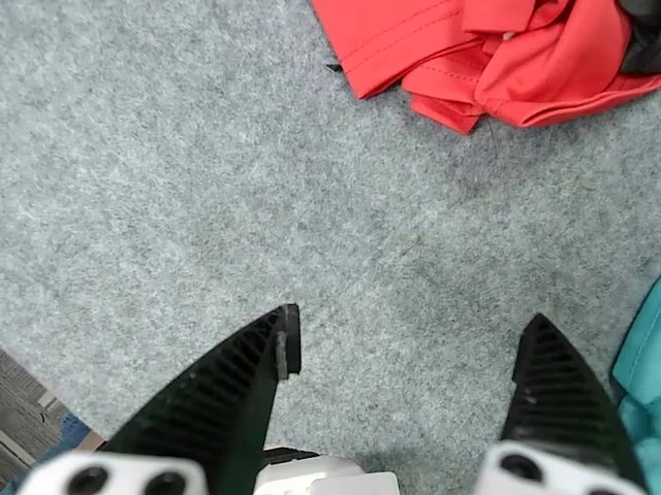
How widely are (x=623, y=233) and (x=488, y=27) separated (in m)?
0.117

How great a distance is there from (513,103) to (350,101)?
0.228ft

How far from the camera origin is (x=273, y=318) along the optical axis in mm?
126

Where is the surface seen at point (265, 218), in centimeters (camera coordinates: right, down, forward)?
(-2.4, -1.1, 22.1)

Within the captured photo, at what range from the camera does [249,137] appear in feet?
0.698

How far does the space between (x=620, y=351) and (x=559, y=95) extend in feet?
0.435

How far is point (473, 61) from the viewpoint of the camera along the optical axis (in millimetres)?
184

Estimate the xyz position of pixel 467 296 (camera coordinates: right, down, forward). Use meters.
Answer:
(0.072, 0.026, 0.225)

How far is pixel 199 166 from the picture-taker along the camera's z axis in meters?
0.217

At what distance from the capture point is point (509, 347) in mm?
230

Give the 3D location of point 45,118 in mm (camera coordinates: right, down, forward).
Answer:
(-123, -56, 214)

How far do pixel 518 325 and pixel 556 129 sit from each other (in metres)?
0.092

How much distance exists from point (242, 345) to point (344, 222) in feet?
0.381

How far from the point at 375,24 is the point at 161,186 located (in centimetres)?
11.8

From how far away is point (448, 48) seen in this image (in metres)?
0.182

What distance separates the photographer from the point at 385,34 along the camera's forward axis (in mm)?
188

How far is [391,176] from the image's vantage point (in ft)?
0.700

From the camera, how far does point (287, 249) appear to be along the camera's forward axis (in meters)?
0.224
